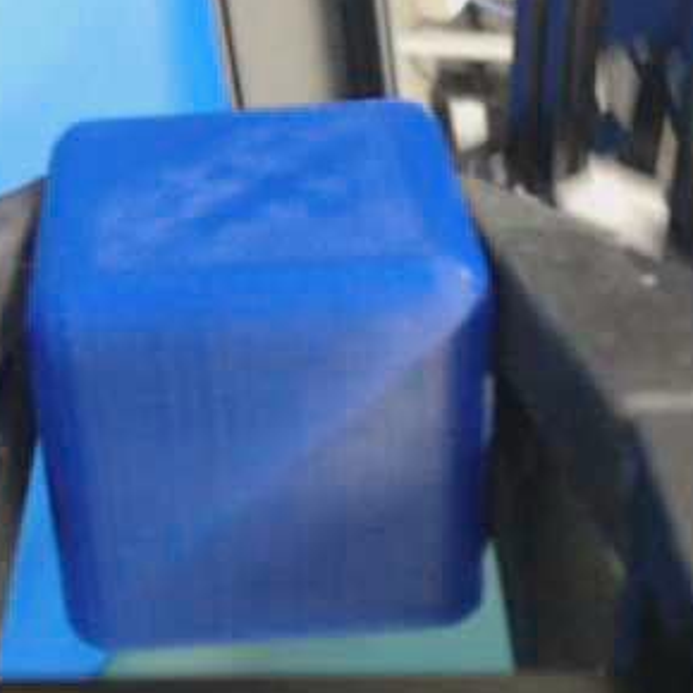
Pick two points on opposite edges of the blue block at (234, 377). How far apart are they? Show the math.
Actual size ~ 3.7 cm
Opposite edges: (31, 392), (492, 360)
Apparent size = sqrt((492 - 31)**2 + (392 - 360)**2) = 462 px
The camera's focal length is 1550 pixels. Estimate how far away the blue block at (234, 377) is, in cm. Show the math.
Depth = focal length * actual size / apparent size = 1550 * 3.7 / 462 = 12.4 cm
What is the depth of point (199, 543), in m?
0.129
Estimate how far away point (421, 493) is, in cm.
12.6
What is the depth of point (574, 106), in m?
0.259
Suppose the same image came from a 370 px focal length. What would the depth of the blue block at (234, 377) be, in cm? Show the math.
Depth = focal length * actual size / apparent size = 370 * 3.7 / 462 = 3.0 cm
